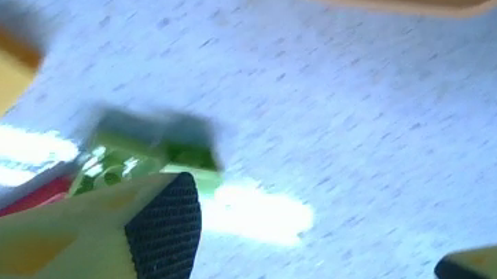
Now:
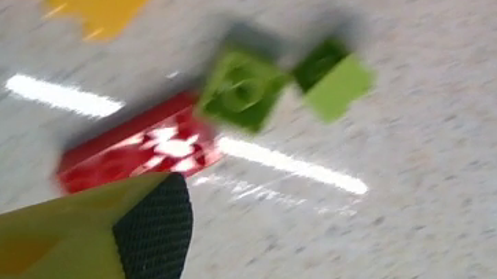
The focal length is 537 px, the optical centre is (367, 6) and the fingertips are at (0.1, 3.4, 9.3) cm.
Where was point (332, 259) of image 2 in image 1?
out of view
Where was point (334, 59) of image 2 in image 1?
[199, 141]
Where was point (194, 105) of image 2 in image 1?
[67, 190]
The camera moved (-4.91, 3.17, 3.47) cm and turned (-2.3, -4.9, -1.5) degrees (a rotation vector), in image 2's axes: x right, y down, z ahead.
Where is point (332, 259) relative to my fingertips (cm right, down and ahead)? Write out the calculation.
Match in image 1: out of view, so can't triangulate
Depth ≈ 30.4 cm
Right of the camera = (x − centre x) × depth ÷ focal length = (332 − 367) × 30.4 ÷ 537 = -2.0 cm
Down from the camera = (y − centre y) × depth ÷ focal length = (259 − 6) × 30.4 ÷ 537 = 14.3 cm
From the fingertips = (right, down, depth) − fingertips = (-2.0, 14.3, 30.4) − (0.1, 3.4, 9.3) = (-2.1, 10.9, 21.1) cm
Would the fingertips close on that exact spot? no
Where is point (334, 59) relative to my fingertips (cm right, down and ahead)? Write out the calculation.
Match in image 1: (199, 141)
Lens distortion: small
Corrected for the turn = (199, 141) rotated by (2.3, 4.9, 1.5) degrees = (246, 112)
Parallax in x = 246 − 334 = -88 px
Pixels from centre = 246 − 367 = -121 px
Depth = (focal length × move right − pixels from centre × move ahead) ÷ parallax = (537 × (-4.91) − (-121) × 3.47) ÷ (-88) = (-2636.67 − (-419.87)) ÷ (-88) = -2216.8 ÷ (-88) = 25.2 cm
Right of the camera = (x − centre x) × depth ÷ focal length = (334 − 367) × 25.2 ÷ 537 = -1.5 cm
Down from the camera = (y − centre y) × depth ÷ focal length = (59 − 6) × 25.2 ÷ 537 = 2.5 cm
From the fingertips = (right, down, depth) − fingertips = (-1.5, 2.5, 25.2) − (0.1, 3.4, 9.3) = (-1.6, -0.9, 15.9) cm
Would the fingertips close on that exact spot? no
